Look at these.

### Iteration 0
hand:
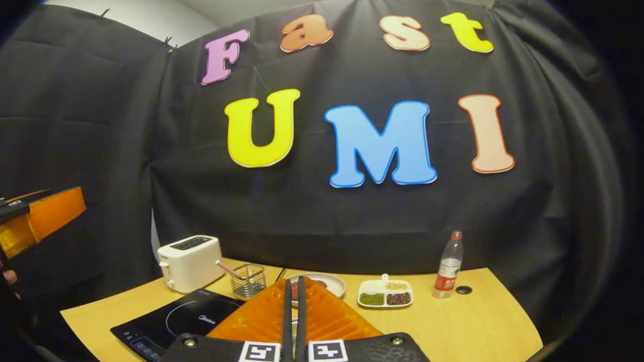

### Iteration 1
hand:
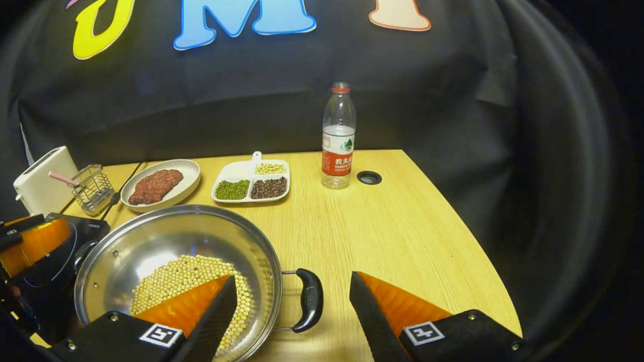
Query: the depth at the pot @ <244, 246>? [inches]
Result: 10
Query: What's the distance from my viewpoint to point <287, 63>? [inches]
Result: 18
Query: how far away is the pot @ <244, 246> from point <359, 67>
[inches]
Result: 19
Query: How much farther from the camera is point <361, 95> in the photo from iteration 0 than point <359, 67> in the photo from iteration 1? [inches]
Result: 10
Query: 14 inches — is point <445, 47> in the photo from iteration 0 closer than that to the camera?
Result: no
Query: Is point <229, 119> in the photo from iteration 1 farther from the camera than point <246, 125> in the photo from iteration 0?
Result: no
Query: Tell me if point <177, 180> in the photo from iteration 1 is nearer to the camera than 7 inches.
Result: no
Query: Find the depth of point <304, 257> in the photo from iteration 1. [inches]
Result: 12
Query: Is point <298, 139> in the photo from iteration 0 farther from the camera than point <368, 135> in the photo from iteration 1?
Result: yes
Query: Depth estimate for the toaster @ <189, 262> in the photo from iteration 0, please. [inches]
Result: 22
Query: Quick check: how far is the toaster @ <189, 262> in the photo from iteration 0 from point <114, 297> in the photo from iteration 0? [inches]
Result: 12
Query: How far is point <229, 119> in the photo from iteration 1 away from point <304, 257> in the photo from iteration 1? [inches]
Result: 16
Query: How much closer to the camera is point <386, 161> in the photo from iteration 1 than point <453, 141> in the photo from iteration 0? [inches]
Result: 4
